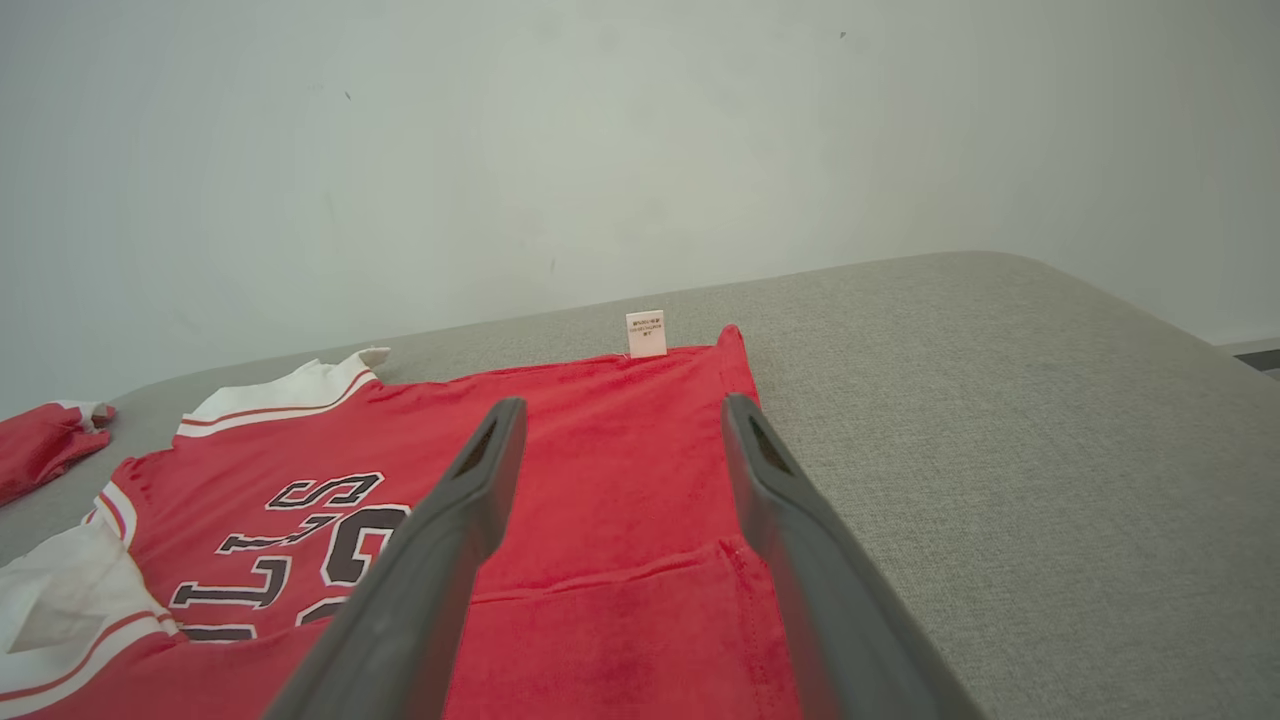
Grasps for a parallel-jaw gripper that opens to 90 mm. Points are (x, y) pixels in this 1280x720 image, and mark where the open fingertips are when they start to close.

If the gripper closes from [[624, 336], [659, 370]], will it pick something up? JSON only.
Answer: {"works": true}

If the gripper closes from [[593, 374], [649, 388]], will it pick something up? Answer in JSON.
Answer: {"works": false, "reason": "misses"}

